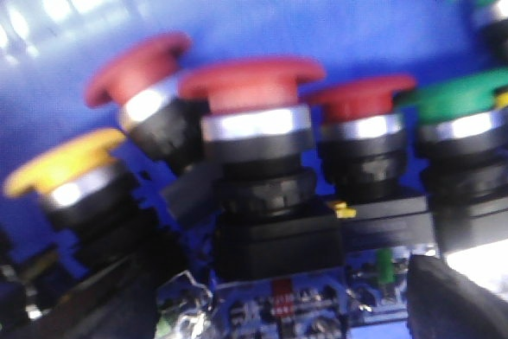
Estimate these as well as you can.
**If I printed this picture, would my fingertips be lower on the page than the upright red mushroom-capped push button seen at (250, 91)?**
yes

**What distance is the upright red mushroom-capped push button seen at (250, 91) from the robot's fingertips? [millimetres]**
59

